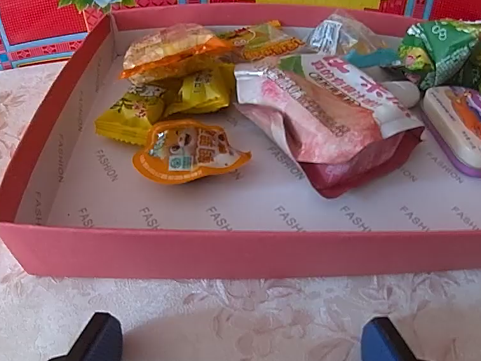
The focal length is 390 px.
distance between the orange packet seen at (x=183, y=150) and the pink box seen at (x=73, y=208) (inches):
2.1
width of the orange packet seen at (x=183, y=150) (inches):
1.5
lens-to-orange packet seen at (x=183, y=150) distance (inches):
5.8
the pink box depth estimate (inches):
6.0
